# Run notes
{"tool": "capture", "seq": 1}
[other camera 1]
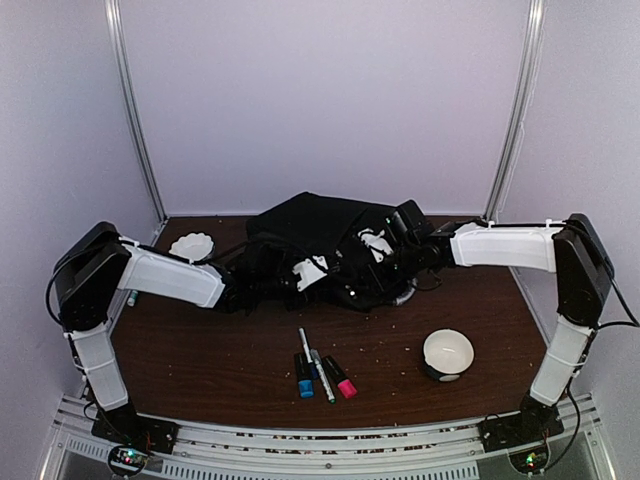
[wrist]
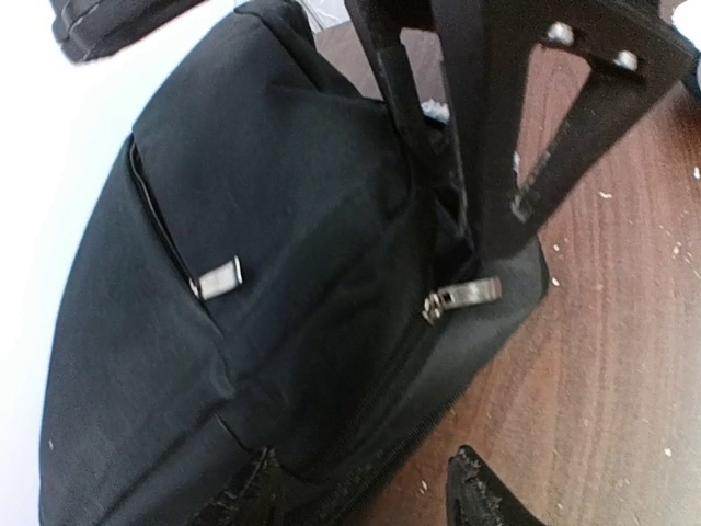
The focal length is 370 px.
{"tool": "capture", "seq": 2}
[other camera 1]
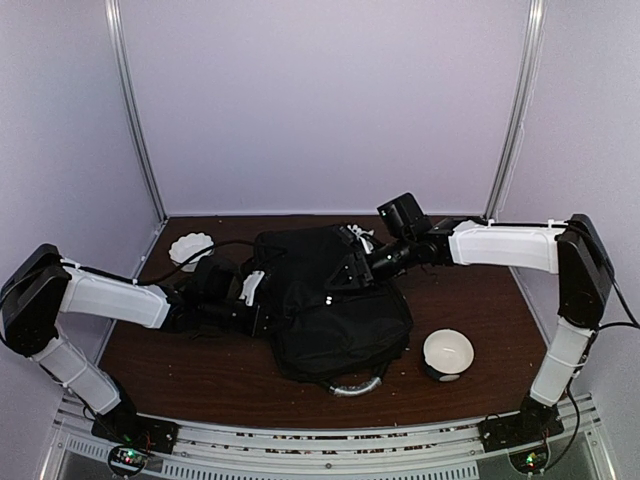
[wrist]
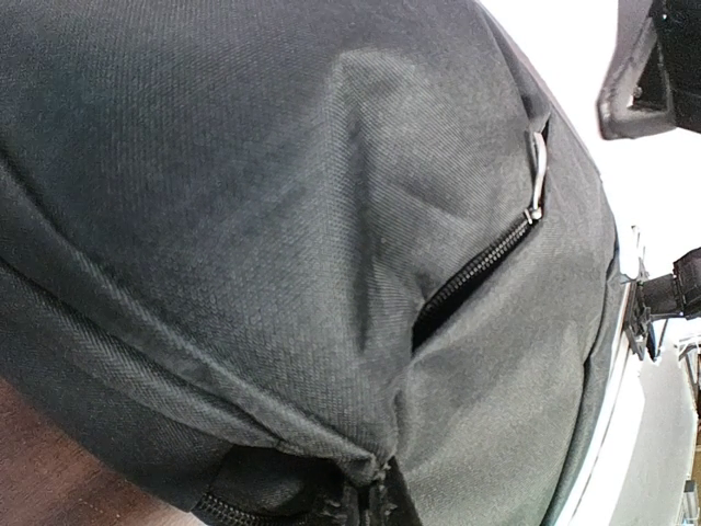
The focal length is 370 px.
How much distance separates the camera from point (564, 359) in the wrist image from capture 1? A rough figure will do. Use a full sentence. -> The depth of point (564, 359) in the wrist image from capture 1 is 164 mm.
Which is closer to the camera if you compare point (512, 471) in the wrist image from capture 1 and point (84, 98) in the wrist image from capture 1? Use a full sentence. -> Weighing point (512, 471) in the wrist image from capture 1 against point (84, 98) in the wrist image from capture 1 for camera distance, the nearer is point (512, 471) in the wrist image from capture 1.
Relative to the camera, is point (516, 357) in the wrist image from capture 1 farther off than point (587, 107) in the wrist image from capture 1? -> yes
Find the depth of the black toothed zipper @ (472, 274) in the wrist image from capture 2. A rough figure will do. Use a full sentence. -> The distance from the camera to the black toothed zipper @ (472, 274) in the wrist image from capture 2 is 103 mm.
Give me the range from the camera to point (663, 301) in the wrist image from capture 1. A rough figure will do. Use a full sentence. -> Along the camera's viewing axis, point (663, 301) in the wrist image from capture 1 is 146 mm out.
